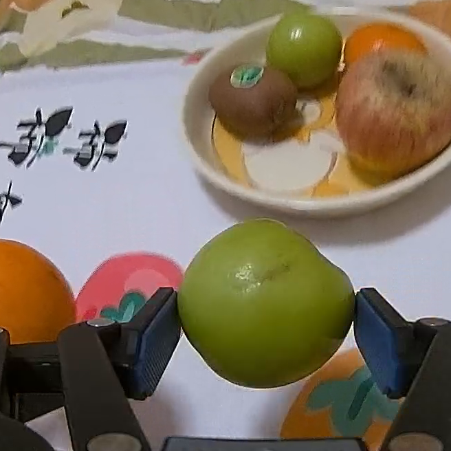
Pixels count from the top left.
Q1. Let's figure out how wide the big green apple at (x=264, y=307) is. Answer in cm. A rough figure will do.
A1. roughly 5 cm

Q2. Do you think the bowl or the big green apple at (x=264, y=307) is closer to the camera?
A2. the big green apple

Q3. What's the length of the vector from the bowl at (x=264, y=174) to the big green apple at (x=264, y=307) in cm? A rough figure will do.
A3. roughly 20 cm

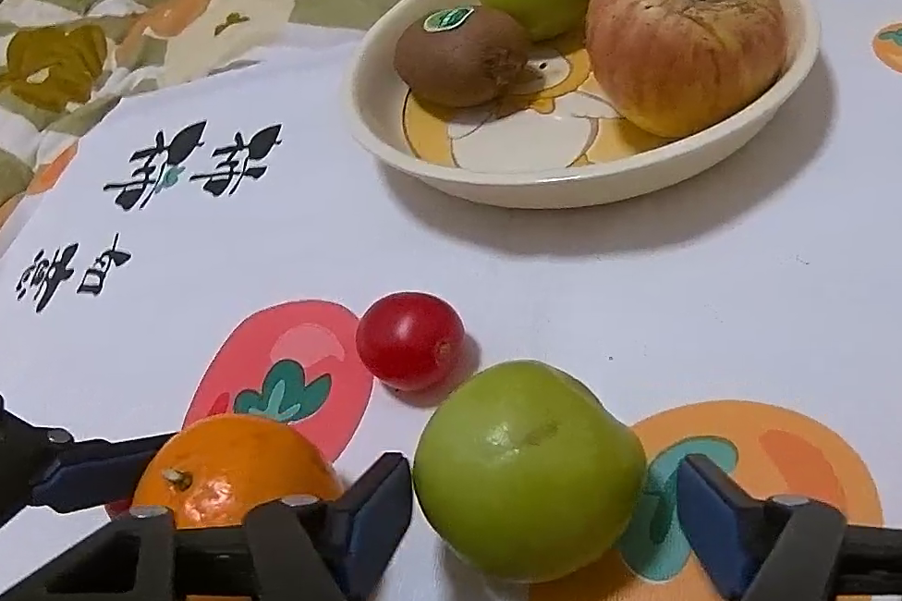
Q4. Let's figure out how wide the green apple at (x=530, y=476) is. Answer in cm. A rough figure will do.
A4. roughly 5 cm

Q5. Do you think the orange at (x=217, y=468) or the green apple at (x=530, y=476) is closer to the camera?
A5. the green apple

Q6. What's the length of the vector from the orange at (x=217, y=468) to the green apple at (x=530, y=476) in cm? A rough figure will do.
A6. roughly 8 cm

